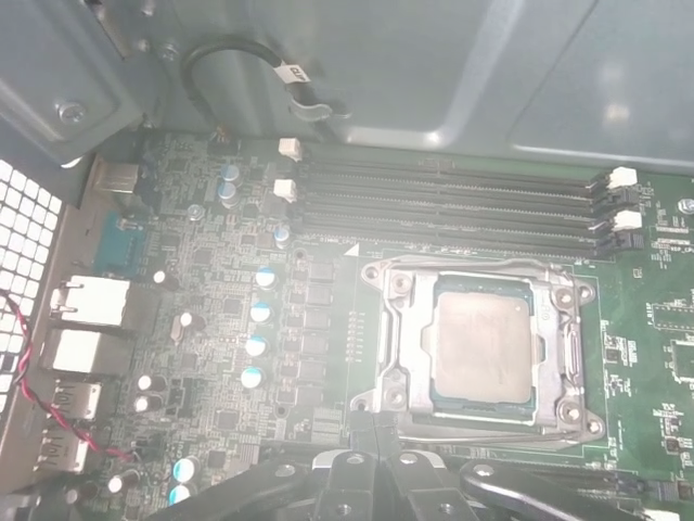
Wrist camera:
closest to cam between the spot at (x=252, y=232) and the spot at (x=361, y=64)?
Of the spot at (x=252, y=232) and the spot at (x=361, y=64), the shallower in depth is the spot at (x=361, y=64).

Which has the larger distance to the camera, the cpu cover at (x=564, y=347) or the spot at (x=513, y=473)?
Given the cpu cover at (x=564, y=347) and the spot at (x=513, y=473), the farther one from the lens is the cpu cover at (x=564, y=347).

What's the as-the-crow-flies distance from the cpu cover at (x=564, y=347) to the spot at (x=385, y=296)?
Taking depth into account, the cpu cover at (x=564, y=347) and the spot at (x=385, y=296) are 8 centimeters apart.

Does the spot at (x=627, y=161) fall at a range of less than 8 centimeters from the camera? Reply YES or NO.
NO

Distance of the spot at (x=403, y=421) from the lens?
From the viewpoint of this photo, the spot at (x=403, y=421) is 17 centimeters away.

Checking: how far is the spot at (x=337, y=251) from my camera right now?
The depth of the spot at (x=337, y=251) is 19 centimeters.

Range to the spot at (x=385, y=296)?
The scene depth at the spot at (x=385, y=296) is 18 centimeters.

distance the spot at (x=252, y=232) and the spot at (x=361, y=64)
The vector from the spot at (x=252, y=232) to the spot at (x=361, y=64) has a length of 8 centimeters.

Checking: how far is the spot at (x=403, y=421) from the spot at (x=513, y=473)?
Going straight from the spot at (x=403, y=421) to the spot at (x=513, y=473) covers 7 centimeters.

